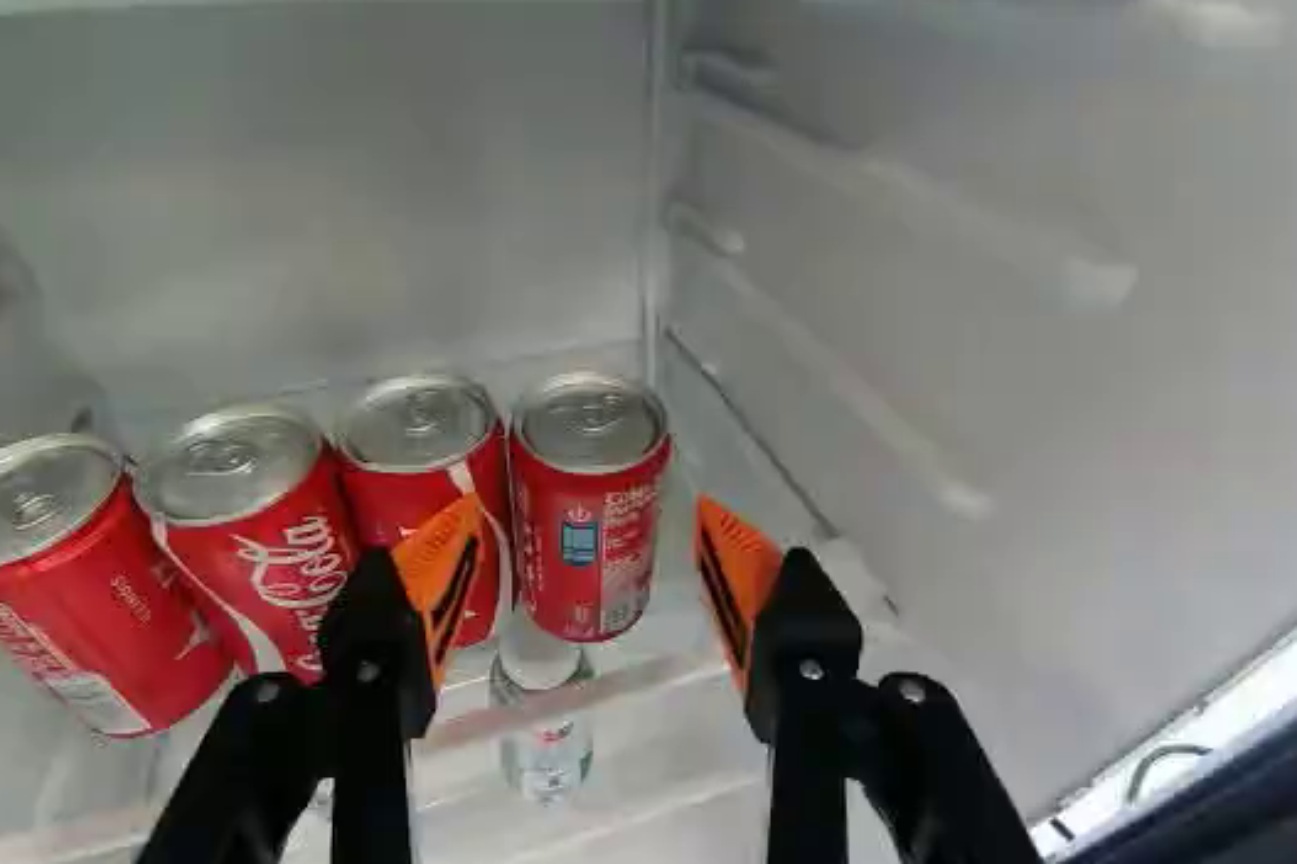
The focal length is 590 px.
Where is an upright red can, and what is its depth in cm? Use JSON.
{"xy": [591, 508], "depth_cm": 19.3}
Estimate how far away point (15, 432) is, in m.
0.28
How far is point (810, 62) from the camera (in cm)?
24.8
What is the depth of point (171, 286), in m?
0.34
